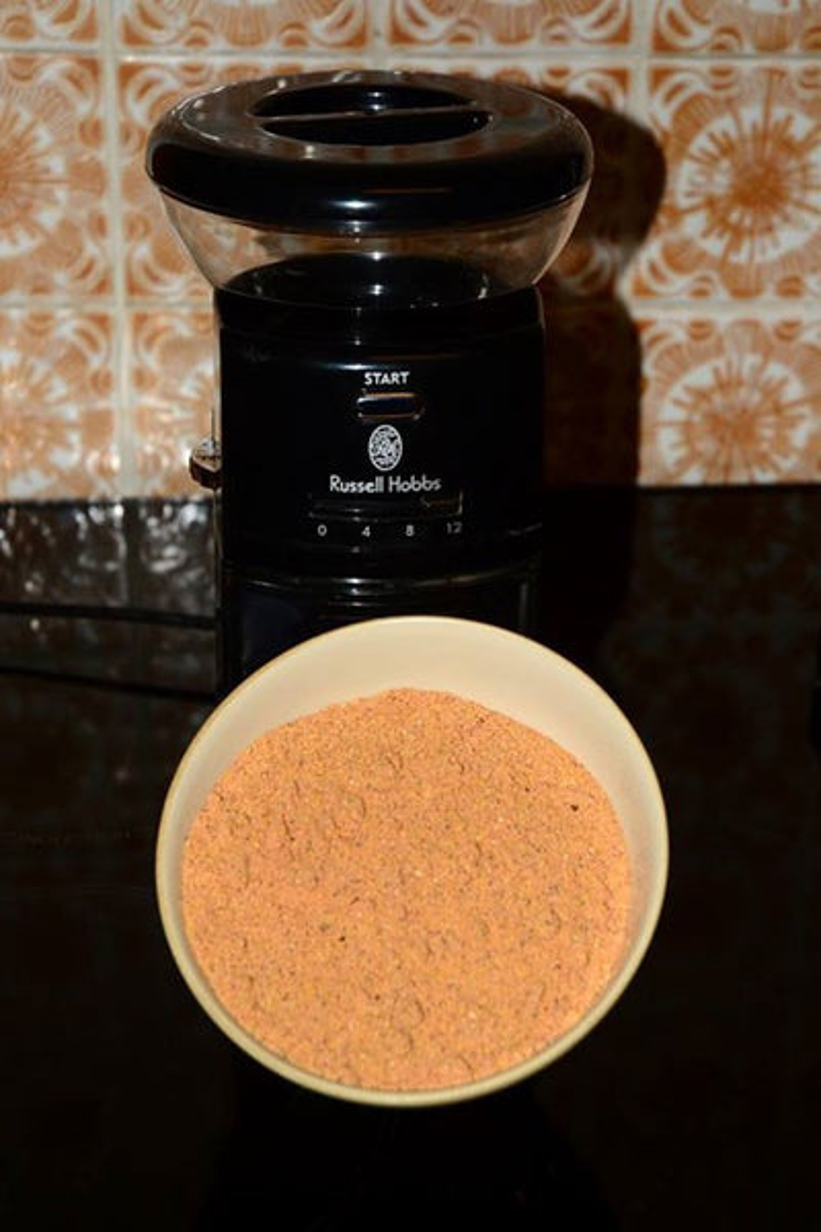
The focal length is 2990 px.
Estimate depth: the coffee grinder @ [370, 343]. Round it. around 0.87 m
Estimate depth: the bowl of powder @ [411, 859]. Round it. around 0.84 m
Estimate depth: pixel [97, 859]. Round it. around 0.94 m
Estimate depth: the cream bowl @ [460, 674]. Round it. around 0.88 m
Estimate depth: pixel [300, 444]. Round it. around 0.88 m
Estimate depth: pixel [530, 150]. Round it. around 0.86 m
